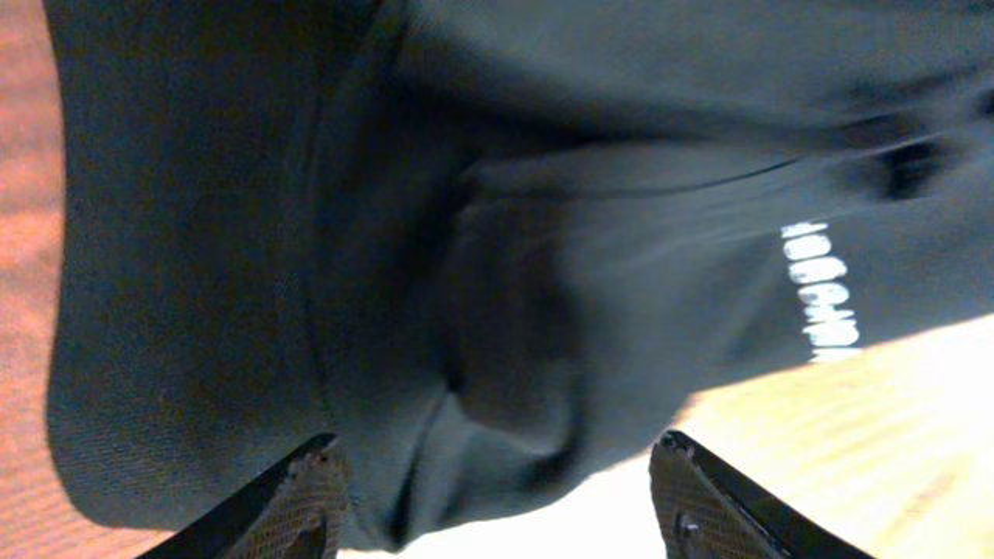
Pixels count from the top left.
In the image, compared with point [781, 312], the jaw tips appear lower.
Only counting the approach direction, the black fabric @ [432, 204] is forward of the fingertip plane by 7 centimeters.
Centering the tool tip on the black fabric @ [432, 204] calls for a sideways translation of 2 centimeters left.
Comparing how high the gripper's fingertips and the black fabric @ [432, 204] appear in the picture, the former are lower.
